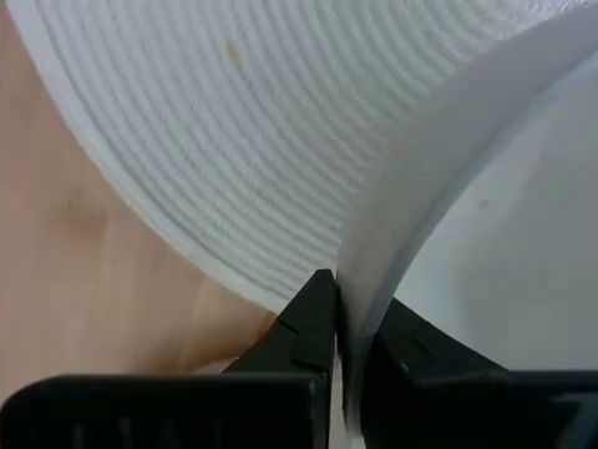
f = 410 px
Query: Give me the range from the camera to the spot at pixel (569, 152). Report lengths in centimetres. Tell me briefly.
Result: The spot at pixel (569, 152) sits 11.4 centimetres from the camera.
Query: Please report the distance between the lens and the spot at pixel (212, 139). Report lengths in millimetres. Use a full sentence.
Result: The range from the camera to the spot at pixel (212, 139) is 155 millimetres.
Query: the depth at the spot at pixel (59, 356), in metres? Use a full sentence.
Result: The spot at pixel (59, 356) lies at roughly 0.189 metres from the camera.
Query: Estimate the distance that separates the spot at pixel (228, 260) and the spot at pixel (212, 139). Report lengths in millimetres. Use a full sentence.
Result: The real-world distance between the spot at pixel (228, 260) and the spot at pixel (212, 139) is approximately 51 millimetres.
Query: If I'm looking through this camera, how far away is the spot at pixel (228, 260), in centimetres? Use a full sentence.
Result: The spot at pixel (228, 260) appears at a camera distance of 17.3 centimetres.
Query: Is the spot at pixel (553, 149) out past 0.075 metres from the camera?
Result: Yes
